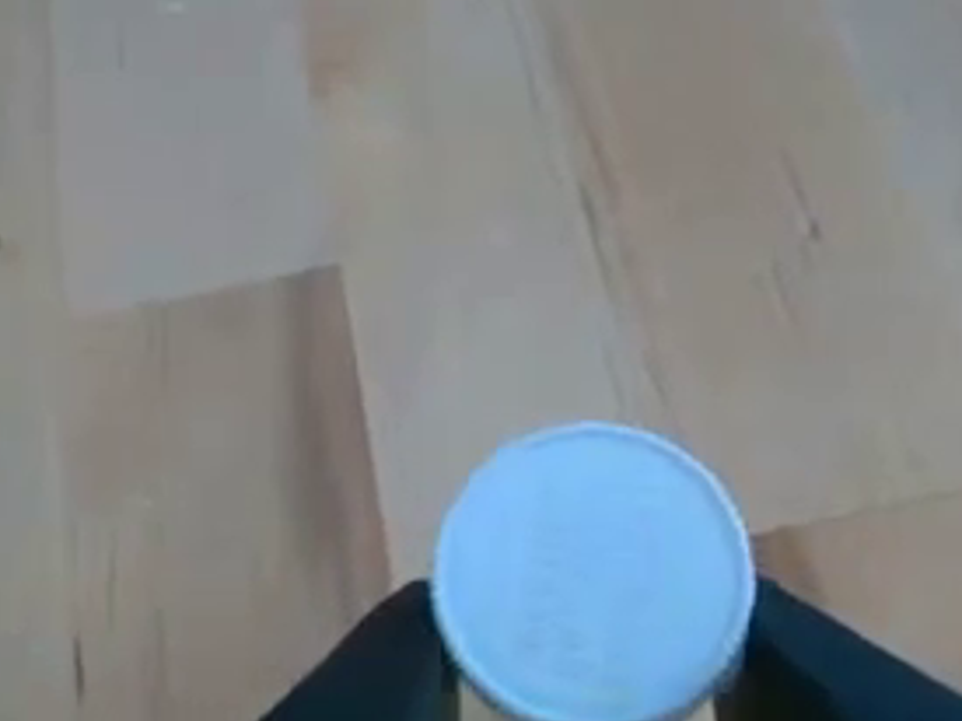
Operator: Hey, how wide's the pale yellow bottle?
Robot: 2.6 centimetres
